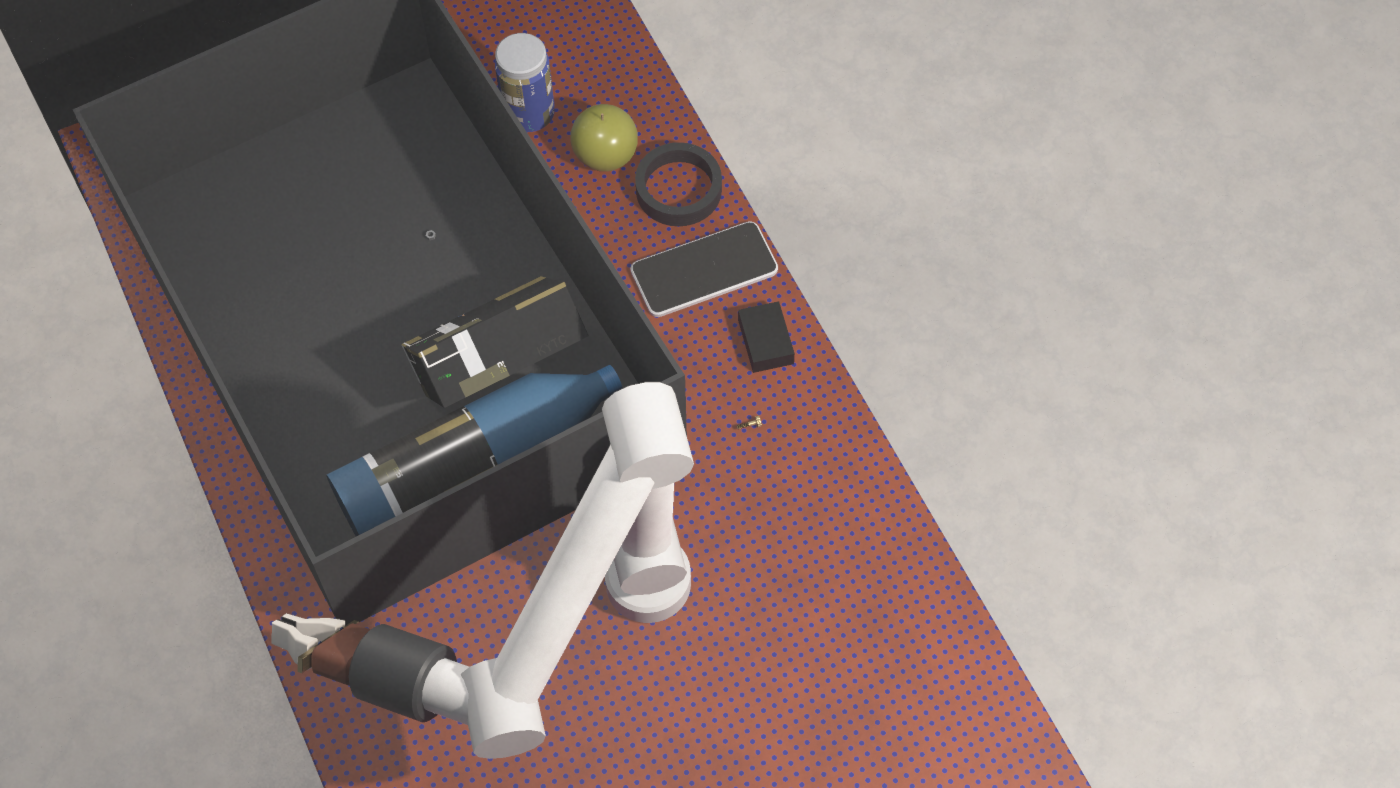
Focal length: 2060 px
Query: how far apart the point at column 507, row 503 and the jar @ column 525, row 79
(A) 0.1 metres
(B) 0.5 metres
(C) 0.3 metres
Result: (B) 0.5 metres
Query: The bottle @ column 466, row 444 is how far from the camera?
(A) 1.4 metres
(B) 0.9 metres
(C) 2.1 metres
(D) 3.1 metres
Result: (C) 2.1 metres
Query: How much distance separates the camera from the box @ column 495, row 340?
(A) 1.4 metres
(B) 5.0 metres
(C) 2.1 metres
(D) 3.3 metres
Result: (C) 2.1 metres
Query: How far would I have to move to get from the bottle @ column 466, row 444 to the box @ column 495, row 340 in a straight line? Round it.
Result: 0.1 metres.
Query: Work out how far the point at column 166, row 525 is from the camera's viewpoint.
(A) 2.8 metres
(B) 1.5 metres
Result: (A) 2.8 metres
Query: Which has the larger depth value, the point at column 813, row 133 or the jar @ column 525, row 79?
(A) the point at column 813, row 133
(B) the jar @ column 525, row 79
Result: (A) the point at column 813, row 133
